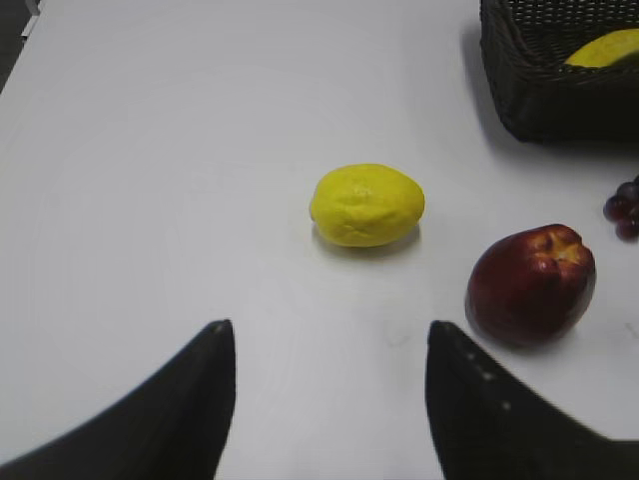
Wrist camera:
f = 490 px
How much distance separates the camera from the surface at (469,85) (mm)? A rough figure will do. Reply in plain English. The surface at (469,85) appears at a camera distance of 481 mm.
From this vantage point, how far off is the surface at (244,145) (mm)? A rough figure will do. Reply in plain English. Along the camera's viewing axis, the surface at (244,145) is 440 mm out.
What's the z-distance of the surface at (58,286) from the camera (mm)? A rough figure will do. Reply in plain English. The distance from the camera to the surface at (58,286) comes out to 368 mm.
How far does the camera sit from the surface at (590,398) (mm)? A rough figure will do. Reply in plain English. The surface at (590,398) lies at roughly 328 mm from the camera.
Need depth of the surface at (133,382) from the camera. Answer in mm. A rough figure will do. Reply in plain English. The camera is separated from the surface at (133,382) by 332 mm.
Depth order question: does the surface at (99,221) come after the surface at (372,430) going away from the camera? Yes or no? yes
How far is it from the surface at (99,221) over to the surface at (244,145) (mm)? A rough figure will do. Reply in plain English. A straight line from the surface at (99,221) to the surface at (244,145) would be 136 mm long.
